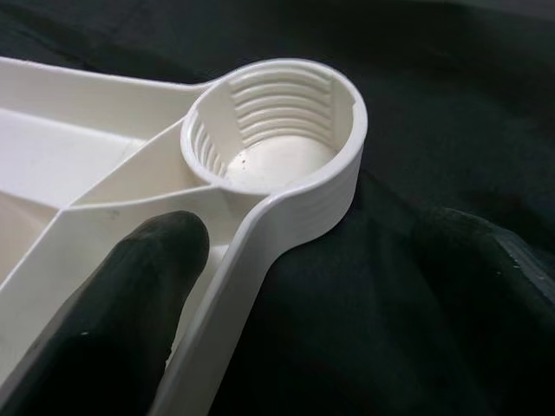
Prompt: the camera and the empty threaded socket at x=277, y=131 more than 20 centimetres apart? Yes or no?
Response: No.

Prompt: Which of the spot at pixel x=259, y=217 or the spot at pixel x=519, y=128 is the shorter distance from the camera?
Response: The spot at pixel x=259, y=217.

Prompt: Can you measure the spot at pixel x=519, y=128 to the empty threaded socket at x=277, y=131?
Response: 8.8 centimetres.

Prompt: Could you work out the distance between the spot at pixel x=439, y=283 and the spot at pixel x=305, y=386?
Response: 4.4 centimetres.

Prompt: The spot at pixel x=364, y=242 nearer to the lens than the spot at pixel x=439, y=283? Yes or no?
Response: No.

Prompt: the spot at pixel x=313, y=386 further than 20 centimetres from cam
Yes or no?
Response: No.

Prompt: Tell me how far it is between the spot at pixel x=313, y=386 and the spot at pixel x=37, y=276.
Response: 8.4 centimetres.

